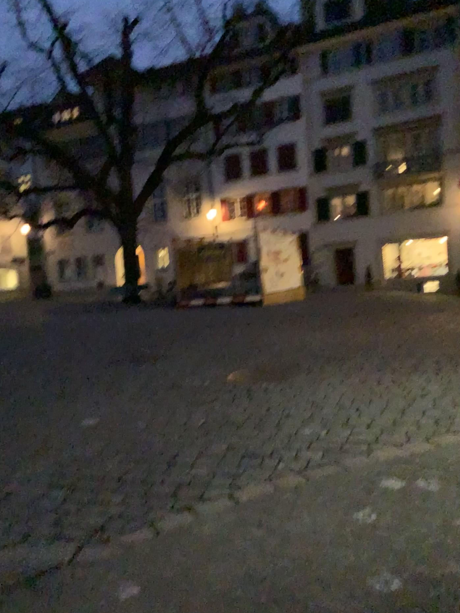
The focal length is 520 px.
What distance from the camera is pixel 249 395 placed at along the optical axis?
4348mm

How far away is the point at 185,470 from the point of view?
303 cm

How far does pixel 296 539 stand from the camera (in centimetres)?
212

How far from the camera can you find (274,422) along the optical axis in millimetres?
3687

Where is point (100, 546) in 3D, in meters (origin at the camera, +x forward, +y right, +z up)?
(2.24, -0.55, -1.02)

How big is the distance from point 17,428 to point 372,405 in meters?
2.63

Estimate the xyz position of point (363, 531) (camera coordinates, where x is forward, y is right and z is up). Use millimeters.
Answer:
(2116, 534, -907)

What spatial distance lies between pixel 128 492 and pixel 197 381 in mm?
1950

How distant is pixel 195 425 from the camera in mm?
3711

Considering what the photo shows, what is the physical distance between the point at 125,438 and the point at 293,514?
1565 mm

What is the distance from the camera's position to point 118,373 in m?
4.99

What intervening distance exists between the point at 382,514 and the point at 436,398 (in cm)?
179

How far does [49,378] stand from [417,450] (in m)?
3.39

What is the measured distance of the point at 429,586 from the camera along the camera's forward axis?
1724 mm

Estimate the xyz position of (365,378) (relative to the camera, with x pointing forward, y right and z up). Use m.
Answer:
(4.55, 1.17, -0.63)

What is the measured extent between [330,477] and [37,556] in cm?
144

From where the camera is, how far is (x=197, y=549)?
2124 millimetres

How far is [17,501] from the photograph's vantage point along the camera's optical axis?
9.09 feet
